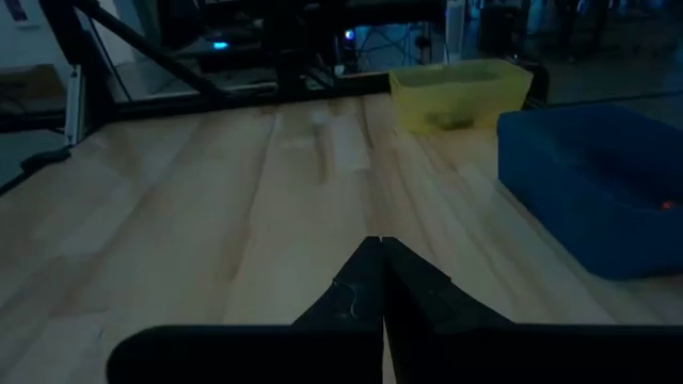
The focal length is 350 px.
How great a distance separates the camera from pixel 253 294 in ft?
0.840

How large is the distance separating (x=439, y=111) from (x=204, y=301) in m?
0.384

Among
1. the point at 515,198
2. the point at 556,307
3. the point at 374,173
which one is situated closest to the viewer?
the point at 556,307

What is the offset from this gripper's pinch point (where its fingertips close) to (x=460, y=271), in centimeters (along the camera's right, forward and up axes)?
(7.7, 15.1, -4.0)

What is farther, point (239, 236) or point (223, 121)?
point (223, 121)

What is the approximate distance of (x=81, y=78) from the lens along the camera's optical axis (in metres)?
0.606

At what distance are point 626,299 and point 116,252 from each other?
1.335 feet

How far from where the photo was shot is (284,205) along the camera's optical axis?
1.183 feet

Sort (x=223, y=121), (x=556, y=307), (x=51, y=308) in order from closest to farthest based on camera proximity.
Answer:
(x=556, y=307) → (x=51, y=308) → (x=223, y=121)

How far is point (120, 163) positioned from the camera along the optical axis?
0.492 meters

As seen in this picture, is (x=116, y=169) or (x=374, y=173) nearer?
(x=374, y=173)

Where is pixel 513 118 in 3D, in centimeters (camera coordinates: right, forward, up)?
(17.8, 35.9, 7.9)

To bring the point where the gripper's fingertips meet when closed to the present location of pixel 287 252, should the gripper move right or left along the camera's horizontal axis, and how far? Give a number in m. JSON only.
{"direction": "left", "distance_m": 0.059}

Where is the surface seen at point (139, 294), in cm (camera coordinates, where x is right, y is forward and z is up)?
(-15.9, 26.5, -7.8)

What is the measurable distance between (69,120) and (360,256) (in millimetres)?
703

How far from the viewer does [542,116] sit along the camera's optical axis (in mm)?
362

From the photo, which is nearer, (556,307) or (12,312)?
(556,307)

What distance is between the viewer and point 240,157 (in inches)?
18.69

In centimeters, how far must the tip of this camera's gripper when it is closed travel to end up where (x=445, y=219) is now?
22.4

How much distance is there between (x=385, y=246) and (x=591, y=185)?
0.702ft

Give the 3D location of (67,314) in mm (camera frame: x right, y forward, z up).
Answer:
(-206, 254, -89)

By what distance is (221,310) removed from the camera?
0.245m

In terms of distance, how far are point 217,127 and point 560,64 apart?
408.7 centimetres

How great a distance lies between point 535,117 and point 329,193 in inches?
9.14

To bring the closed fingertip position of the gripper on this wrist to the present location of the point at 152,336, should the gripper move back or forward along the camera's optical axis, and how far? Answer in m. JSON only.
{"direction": "back", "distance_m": 0.076}

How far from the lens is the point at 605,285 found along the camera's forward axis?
0.238 m

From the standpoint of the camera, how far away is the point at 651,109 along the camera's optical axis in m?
2.494
